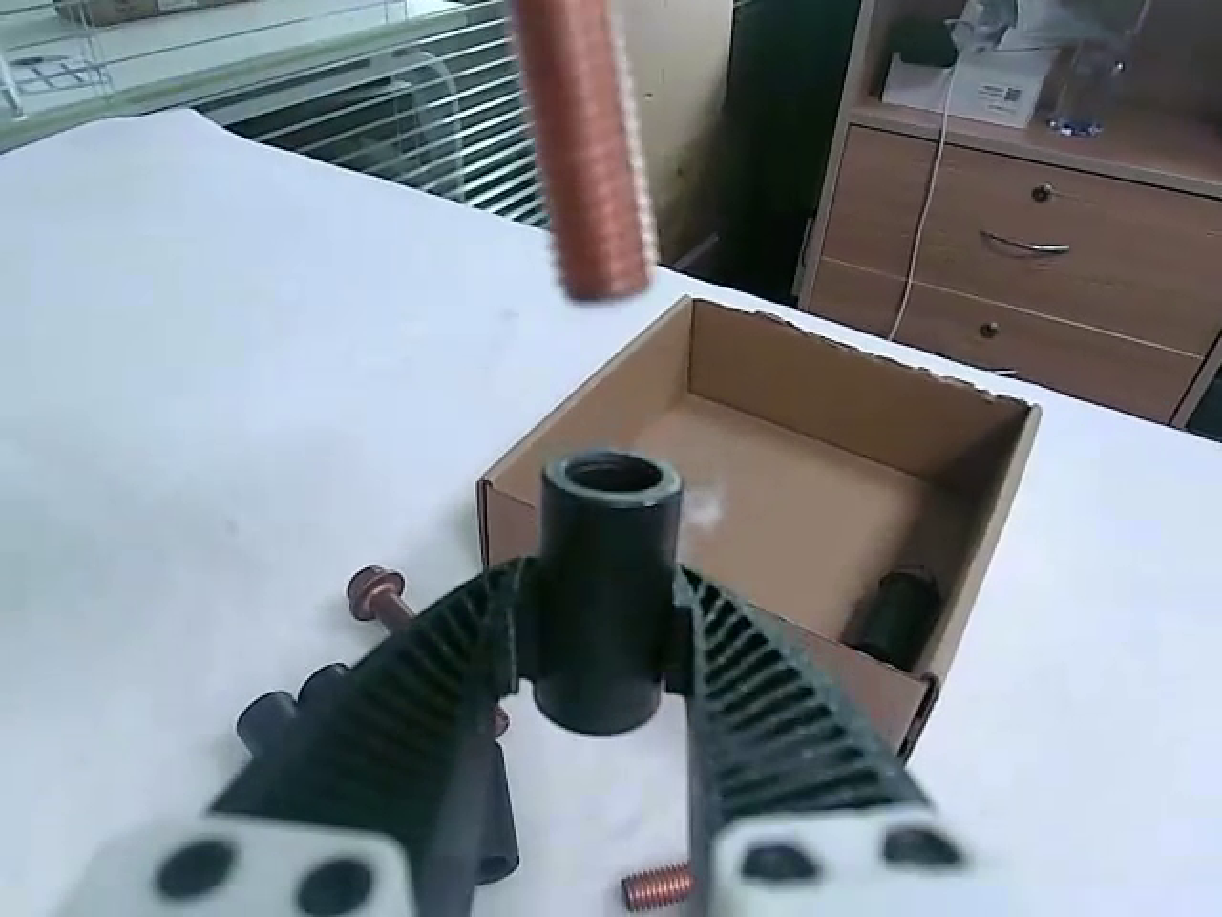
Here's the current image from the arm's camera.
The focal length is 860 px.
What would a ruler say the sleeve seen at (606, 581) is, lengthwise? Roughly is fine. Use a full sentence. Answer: At full length, the sleeve seen at (606, 581) measures close to 0.04 metres.
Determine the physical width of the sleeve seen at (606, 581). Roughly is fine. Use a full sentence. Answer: The width across the sleeve seen at (606, 581) works out to 0.02 metres.
